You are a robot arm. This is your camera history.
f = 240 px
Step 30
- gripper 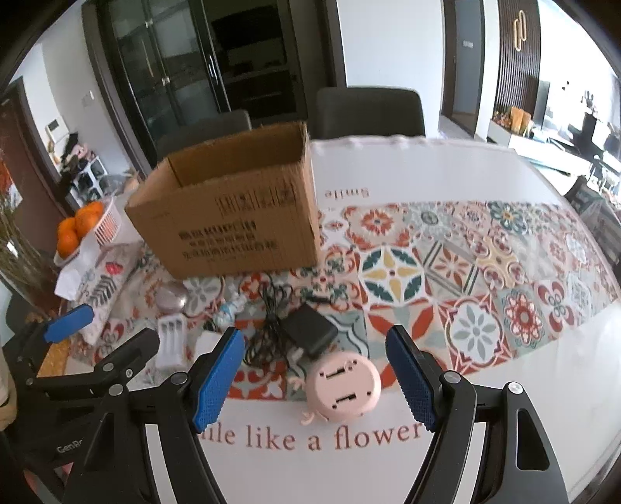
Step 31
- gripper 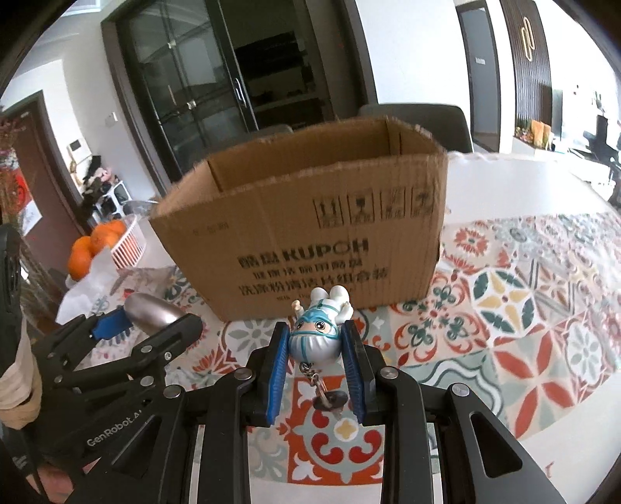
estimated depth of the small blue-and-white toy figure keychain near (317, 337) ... 10.7 centimetres
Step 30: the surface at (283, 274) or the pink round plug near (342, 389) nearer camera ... the pink round plug near (342, 389)
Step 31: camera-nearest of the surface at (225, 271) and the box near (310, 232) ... the box near (310, 232)
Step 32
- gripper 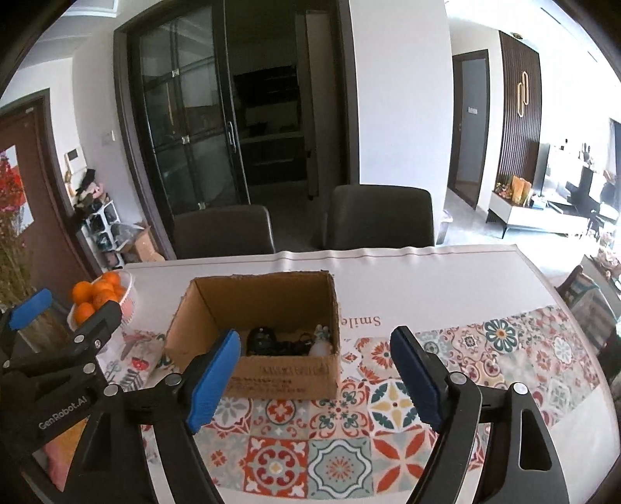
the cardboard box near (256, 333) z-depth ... 42.2 centimetres
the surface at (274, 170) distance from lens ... 312.2 centimetres
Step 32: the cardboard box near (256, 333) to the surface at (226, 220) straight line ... 42.9 centimetres
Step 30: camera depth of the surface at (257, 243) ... 27.3 centimetres
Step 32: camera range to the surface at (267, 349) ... 40.5 centimetres
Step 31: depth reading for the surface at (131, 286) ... 27.4 centimetres
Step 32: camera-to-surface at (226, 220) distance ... 70.8 centimetres
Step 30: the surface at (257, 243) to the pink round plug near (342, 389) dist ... 18.4 centimetres
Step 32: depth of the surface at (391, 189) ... 77.2 centimetres
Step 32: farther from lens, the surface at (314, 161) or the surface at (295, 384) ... the surface at (314, 161)
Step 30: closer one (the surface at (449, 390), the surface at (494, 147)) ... the surface at (449, 390)
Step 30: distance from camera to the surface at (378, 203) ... 39.2 centimetres
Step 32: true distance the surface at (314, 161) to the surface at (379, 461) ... 163.1 centimetres
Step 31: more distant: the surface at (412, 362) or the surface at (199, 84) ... the surface at (199, 84)
